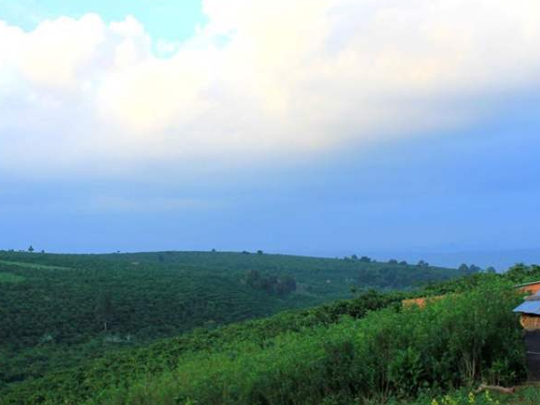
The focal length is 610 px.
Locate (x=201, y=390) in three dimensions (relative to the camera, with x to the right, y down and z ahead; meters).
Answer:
(-1.85, 5.06, 16.23)

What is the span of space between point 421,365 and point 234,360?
696cm

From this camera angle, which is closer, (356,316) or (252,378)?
(252,378)

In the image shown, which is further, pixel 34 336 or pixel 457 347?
pixel 34 336

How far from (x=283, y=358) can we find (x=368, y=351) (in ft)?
8.44

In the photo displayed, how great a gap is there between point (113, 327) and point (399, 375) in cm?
5783

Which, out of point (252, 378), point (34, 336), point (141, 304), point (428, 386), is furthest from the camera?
point (141, 304)

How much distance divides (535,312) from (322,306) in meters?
18.1

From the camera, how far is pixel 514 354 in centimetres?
1274

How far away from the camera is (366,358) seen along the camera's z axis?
13.9 m

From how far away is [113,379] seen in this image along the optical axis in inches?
999

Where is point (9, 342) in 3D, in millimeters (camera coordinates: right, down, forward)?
(-25392, 13684, 57769)

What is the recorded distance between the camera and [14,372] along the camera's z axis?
1745 inches

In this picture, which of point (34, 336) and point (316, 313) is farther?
point (34, 336)

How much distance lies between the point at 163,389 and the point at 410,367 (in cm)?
777

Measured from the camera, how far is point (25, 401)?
2615 centimetres

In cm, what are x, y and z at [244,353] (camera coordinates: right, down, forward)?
(-86, 491, 1979)

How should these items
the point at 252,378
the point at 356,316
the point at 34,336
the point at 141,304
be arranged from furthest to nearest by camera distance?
the point at 141,304
the point at 34,336
the point at 356,316
the point at 252,378

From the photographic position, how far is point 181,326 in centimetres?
6973

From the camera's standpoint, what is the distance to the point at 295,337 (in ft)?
65.4

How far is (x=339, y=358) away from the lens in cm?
1420

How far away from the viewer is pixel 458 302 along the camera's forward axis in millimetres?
14856

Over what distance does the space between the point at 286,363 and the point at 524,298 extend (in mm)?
5641
